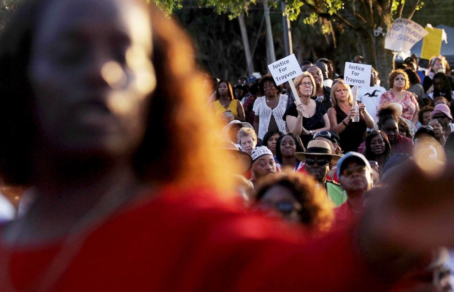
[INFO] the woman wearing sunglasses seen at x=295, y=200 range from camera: 5.130 meters
